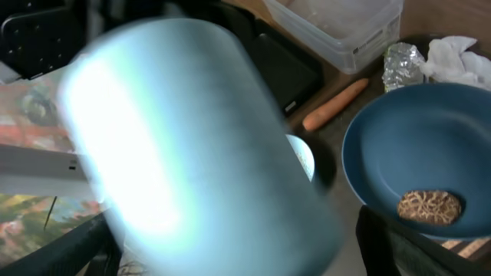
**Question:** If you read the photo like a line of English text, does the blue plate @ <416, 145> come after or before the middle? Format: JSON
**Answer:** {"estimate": "after"}

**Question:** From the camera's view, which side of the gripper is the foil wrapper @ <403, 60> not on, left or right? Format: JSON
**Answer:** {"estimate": "left"}

